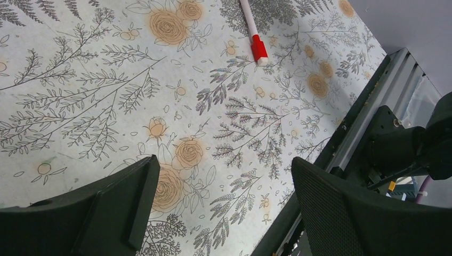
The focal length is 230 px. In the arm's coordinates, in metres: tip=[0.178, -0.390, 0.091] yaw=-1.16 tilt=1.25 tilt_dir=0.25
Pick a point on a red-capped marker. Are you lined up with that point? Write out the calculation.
Red-capped marker: pixel (258, 47)
Where the gripper would land, going straight down: (187, 175)
Gap right in the image ≈ 0.078 m
Gap up in the image ≈ 0.164 m
Image right, in the arm's axes = (cos(yaw), sin(yaw)) = (cos(-1.16), sin(-1.16)) = (0.399, -0.917)
Image up, in the arm's axes = (-sin(yaw), cos(yaw)) = (0.917, 0.399)
Move = gap right · image right + gap up · image up = 0.078 · (0.399, -0.917) + 0.164 · (0.917, 0.399) = (0.182, -0.006) m
Target = tip + move = (0.178, -0.390) + (0.182, -0.006) = (0.360, -0.396) m
Length of the move = √(0.182² + (-0.006)²) = 0.182 m
Lined up (within 0.02 m)? 0.182 ≥ 0.02, so no
